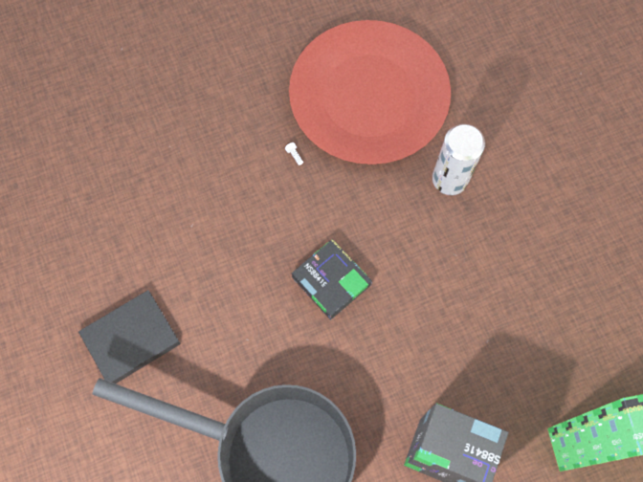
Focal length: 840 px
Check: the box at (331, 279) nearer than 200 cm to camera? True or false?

True

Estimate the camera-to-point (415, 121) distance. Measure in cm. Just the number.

127.2

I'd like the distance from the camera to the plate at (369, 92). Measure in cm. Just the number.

129.2

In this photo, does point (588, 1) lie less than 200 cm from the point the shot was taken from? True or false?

True

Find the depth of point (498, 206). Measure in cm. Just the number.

123.9

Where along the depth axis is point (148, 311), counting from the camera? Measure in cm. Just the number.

116.1

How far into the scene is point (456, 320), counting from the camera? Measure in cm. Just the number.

118.4

